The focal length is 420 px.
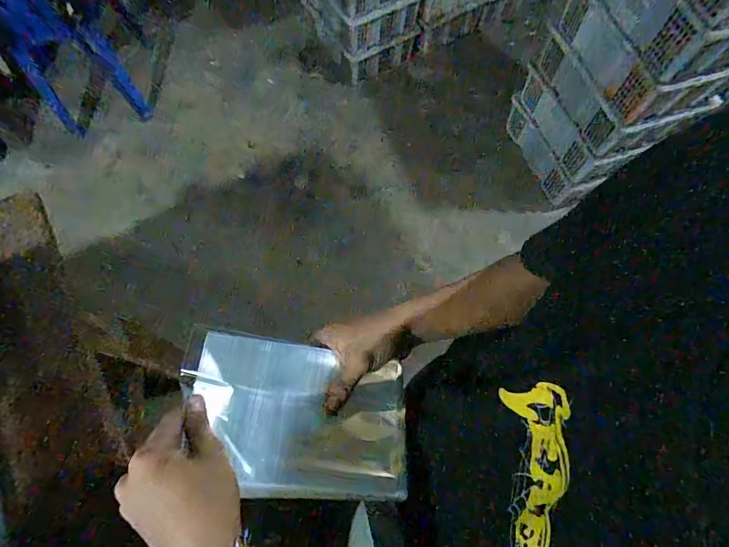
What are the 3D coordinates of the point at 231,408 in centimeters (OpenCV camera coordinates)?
(-11.4, 11.7, 35.8)

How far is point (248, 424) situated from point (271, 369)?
2.00 inches

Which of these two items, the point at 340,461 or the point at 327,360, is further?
the point at 327,360

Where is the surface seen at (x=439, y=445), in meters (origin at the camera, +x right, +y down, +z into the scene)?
(0.064, 0.149, 0.359)

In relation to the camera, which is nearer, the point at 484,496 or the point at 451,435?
the point at 484,496

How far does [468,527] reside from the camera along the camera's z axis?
1.040 feet

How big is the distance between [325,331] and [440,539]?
0.197m

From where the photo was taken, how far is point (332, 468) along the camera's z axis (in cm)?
34.8

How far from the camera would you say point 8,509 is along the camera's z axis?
48.9 centimetres

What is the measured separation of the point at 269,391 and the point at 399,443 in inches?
4.88

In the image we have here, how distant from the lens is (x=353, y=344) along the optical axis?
1.298 ft

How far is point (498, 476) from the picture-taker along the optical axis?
335 mm

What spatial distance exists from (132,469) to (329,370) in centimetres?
16.8

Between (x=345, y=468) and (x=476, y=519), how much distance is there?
0.109 meters

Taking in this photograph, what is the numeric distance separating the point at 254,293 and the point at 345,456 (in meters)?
0.405

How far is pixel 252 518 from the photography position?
32.5 centimetres

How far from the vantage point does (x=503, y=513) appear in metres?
0.317

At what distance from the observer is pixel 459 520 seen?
1.055 feet

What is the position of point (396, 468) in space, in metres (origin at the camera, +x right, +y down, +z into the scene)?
(0.027, 0.164, 0.351)

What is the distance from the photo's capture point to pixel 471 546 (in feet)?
1.010

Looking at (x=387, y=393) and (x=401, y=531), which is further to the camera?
(x=387, y=393)
